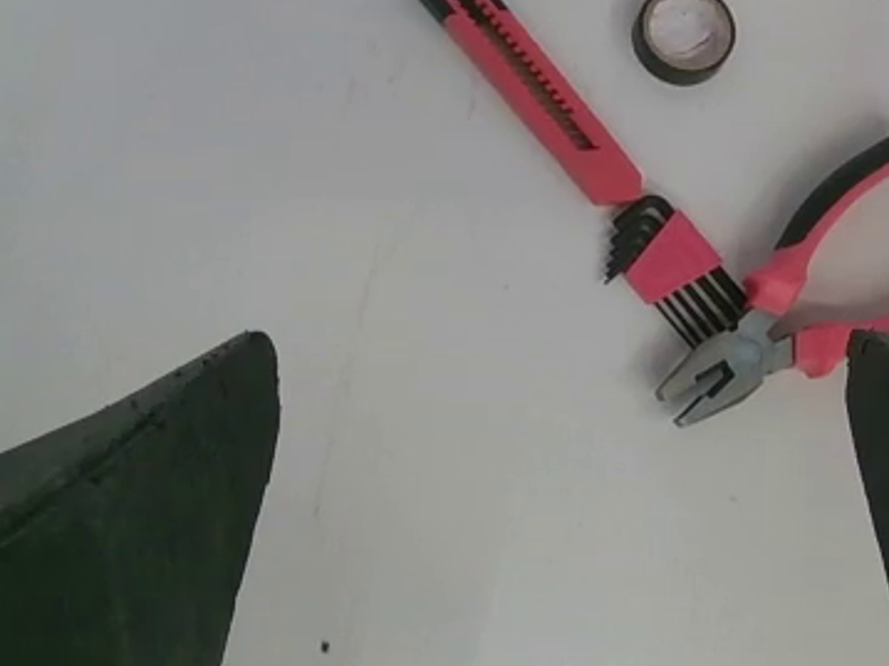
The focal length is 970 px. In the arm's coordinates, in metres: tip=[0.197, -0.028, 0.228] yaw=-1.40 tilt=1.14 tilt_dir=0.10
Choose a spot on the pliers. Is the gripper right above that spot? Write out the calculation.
Pliers: at (781, 283)
Going straight down, the gripper lands at: (482, 443)
Offset right in the picture ≈ 0.113 m
Offset up in the picture ≈ 0.059 m
Picture right, in the arm's axes = (cos(yaw), sin(yaw)) = (cos(-1.40), sin(-1.40)) = (0.170, -0.985)
Picture up, in the arm's axes = (-sin(yaw), cos(yaw)) = (0.985, 0.170)
Move = offset right · picture right + offset up · picture up = 0.113 · (0.170, -0.985) + 0.059 · (0.985, 0.170) = (0.077, -0.101) m
Goal = tip + move = (0.197, -0.028) + (0.077, -0.101) = (0.274, -0.129) m
Distance to move = √(0.077² + (-0.101)²) = 0.127 m
Lined up (within 0.02 m)? 0.127 ≥ 0.02, so no
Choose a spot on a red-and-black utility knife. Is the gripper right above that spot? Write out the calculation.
Red-and-black utility knife: at (506, 48)
Going straight down, the gripper lands at: (482, 443)
Offset right in the picture ≈ 0.006 m
Offset up in the picture ≈ 0.153 m
Picture right, in the arm's axes = (cos(yaw), sin(yaw)) = (cos(-1.40), sin(-1.40)) = (0.170, -0.985)
Picture up, in the arm's axes = (-sin(yaw), cos(yaw)) = (0.985, 0.170)
Move = offset right · picture right + offset up · picture up = 0.006 · (0.170, -0.985) + 0.153 · (0.985, 0.170) = (0.152, 0.020) m
Goal = tip + move = (0.197, -0.028) + (0.152, 0.020) = (0.349, -0.008) m
Distance to move = √(0.152² + 0.020²) = 0.153 m
Lined up (within 0.02 m)? 0.153 ≥ 0.02, so no
